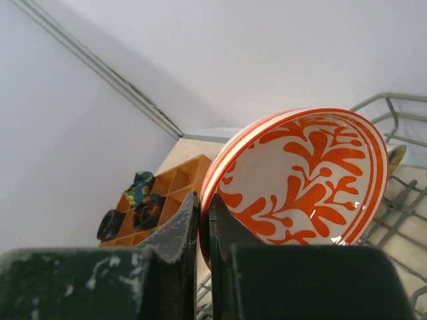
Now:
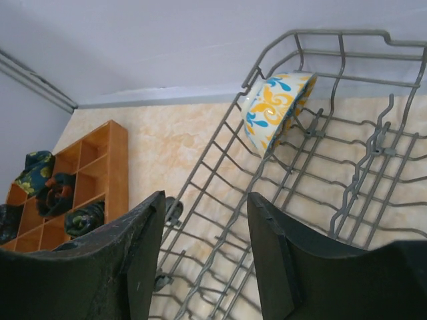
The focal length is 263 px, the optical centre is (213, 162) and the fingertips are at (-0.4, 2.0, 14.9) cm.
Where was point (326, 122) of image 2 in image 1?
[419, 197]
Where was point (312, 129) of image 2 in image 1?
[398, 203]
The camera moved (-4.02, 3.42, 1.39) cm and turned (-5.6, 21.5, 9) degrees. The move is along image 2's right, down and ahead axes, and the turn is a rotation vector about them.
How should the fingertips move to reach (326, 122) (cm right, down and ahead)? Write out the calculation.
Same point in image 1: (419, 197)
Lens distortion: small
Corrected for the turn = (419, 197) rotated by (5.6, -21.5, -9) degrees = (292, 147)
Parallax in x = 292 - 326 = -34 px
Pixels from centre = 292 - 213 = 79 px
Depth = (focal length × move right - pixels from centre × move ahead) / parallax = (263 × (-4.02) - 79 × 1.39) / (-34) = (-1057.26 - 109.81) / (-34) = -1167.07 / (-34) = 34.3 cm
Right of the camera ≈ 15.0 cm
Down from the camera ≈ -5.3 cm
Offset = (right, down, depth) - fingertips = (15.0, -5.3, 34.3) - (-0.4, 2.0, 14.9) = (15.4, -7.3, 19.4) cm
Would closing now pinch that exact spot? no
